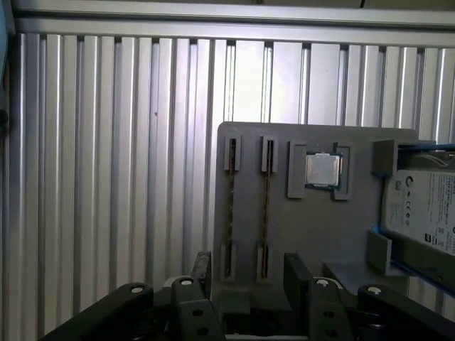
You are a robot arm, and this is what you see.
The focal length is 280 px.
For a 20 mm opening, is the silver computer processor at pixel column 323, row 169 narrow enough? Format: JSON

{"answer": false}

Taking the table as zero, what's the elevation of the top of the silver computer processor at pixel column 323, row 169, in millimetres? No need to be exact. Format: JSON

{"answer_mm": 17}

